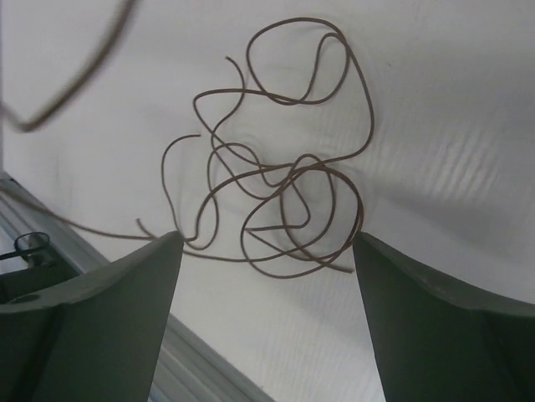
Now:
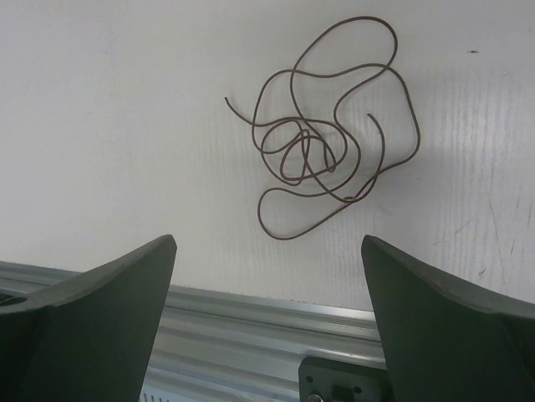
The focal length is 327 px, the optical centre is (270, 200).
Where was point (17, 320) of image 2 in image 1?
on the gripper
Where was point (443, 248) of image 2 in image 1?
out of view
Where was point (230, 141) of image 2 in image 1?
out of view
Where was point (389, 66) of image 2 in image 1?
out of view
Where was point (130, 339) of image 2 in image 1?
on the gripper
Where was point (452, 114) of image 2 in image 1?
out of view
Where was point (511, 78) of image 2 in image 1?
out of view
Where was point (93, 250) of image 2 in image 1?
[227, 327]
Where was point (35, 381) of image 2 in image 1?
on the gripper
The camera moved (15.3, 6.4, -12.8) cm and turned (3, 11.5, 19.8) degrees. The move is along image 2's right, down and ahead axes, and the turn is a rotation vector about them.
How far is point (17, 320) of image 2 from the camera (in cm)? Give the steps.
Match in image 1: it moves with the camera, so can't triangulate
Estimated depth ≈ 5.7 cm
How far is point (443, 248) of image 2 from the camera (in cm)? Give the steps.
Match in image 1: out of view, so can't triangulate
Estimated depth ≈ 22.3 cm
